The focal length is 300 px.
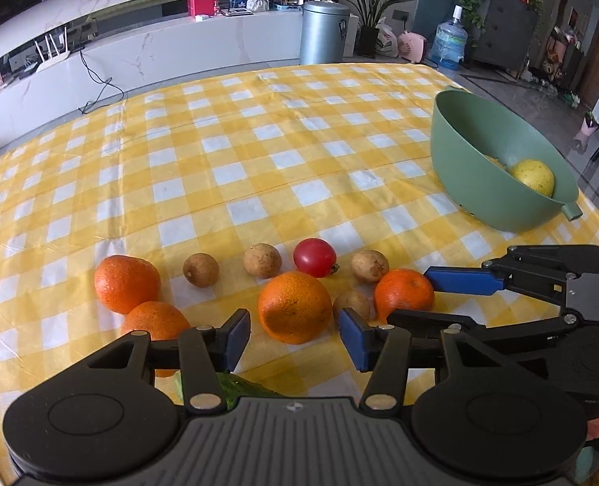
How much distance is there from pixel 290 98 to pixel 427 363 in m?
0.40

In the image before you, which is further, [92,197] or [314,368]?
[92,197]

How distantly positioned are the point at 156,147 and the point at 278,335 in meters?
0.26

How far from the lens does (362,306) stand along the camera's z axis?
188mm

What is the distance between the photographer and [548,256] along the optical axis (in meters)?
0.15

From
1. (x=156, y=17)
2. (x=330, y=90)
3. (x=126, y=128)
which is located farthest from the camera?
(x=156, y=17)

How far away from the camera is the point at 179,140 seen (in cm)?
31.7

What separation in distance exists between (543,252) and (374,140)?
24.6 centimetres

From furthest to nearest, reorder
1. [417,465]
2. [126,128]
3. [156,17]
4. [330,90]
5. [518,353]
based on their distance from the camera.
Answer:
[156,17]
[330,90]
[126,128]
[518,353]
[417,465]

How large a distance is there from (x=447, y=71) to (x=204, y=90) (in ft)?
7.55

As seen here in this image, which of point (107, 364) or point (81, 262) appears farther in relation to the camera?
point (81, 262)

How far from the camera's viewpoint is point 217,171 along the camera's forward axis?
286 mm

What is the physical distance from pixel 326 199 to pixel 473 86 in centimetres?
232.7

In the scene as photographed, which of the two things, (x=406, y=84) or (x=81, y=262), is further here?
(x=406, y=84)

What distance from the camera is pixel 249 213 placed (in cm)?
25.7

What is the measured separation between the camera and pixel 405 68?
21.75 inches

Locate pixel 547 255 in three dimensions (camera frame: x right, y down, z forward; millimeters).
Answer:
(165, 8, 148)

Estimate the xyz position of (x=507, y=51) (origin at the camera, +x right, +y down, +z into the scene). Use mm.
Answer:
(2190, -2005, 2052)

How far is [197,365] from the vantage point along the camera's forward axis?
76mm

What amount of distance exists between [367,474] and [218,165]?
0.30 m

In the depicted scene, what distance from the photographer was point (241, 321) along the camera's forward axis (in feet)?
0.43

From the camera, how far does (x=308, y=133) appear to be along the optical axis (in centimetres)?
33.9

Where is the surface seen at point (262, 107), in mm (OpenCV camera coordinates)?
(-49, -182, 371)
